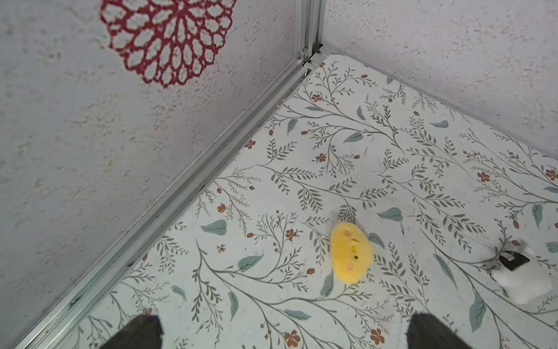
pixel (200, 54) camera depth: 36 cm
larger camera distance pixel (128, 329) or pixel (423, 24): pixel (423, 24)
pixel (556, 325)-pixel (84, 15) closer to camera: pixel (84, 15)
